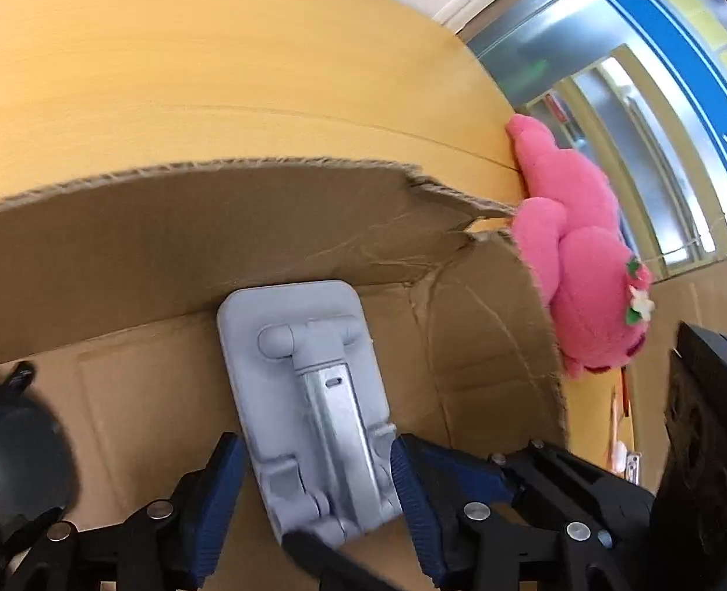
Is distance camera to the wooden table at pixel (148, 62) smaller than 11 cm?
no
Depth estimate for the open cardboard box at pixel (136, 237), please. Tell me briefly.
About 7.8 cm from the camera.
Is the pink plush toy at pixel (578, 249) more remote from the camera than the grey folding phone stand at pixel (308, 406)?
yes
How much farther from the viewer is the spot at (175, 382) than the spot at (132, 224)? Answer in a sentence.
It's 4.9 cm deeper.
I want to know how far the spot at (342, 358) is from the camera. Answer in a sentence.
The spot at (342, 358) sits about 14.1 cm away.
